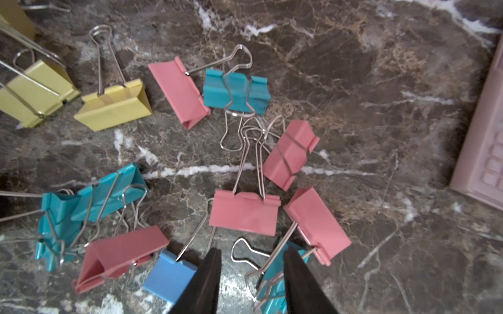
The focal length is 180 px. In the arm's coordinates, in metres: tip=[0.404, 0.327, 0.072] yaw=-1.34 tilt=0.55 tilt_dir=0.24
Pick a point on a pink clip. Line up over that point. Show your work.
Pink clip: pixel (245, 213)
Where the gripper would land: (250, 234)
Gap right in the picture ≈ -0.005 m
Gap up in the picture ≈ 0.014 m
Picture right, in the arm's axes = (cos(yaw), sin(yaw)) = (cos(-1.34), sin(-1.34)) = (0.229, -0.973)
Picture up, in the arm's axes = (-sin(yaw), cos(yaw)) = (0.973, 0.229)
Move = gap right × picture right + gap up × picture up = -0.005 × (0.229, -0.973) + 0.014 × (0.973, 0.229) = (0.012, 0.008) m
Target = tip + move = (0.404, 0.327) + (0.012, 0.008) = (0.416, 0.335) m
Distance to move = √(0.012² + 0.008²) = 0.014 m
Lined up before the move (within 0.02 m)? 0.014 < 0.02, so yes
